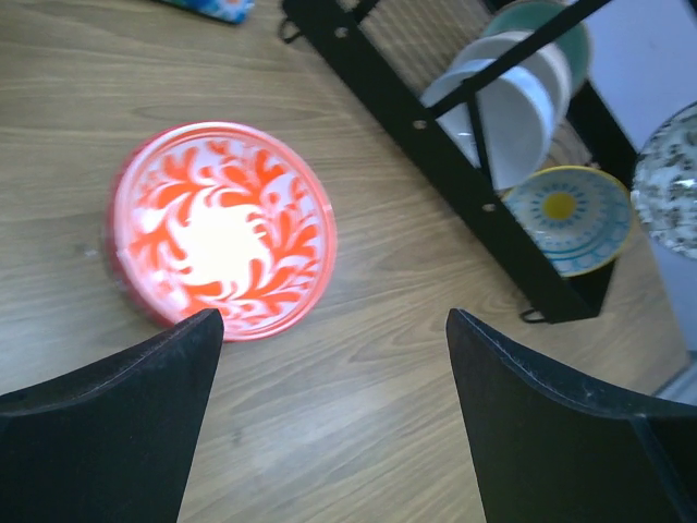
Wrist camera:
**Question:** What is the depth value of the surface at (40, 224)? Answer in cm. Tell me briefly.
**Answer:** Relative to the camera, the surface at (40, 224) sits at a depth of 25.0 centimeters.

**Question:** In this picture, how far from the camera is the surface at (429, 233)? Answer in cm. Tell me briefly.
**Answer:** From the viewpoint of this photo, the surface at (429, 233) is 41.4 centimeters away.

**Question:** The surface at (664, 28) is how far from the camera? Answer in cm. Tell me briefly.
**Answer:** The distance from the camera to the surface at (664, 28) is 61.8 centimeters.

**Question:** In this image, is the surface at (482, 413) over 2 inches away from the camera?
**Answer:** yes

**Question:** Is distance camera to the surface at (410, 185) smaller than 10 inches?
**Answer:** no

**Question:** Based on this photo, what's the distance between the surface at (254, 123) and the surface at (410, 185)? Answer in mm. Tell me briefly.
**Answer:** From the surface at (254, 123) to the surface at (410, 185) it is 158 millimeters.

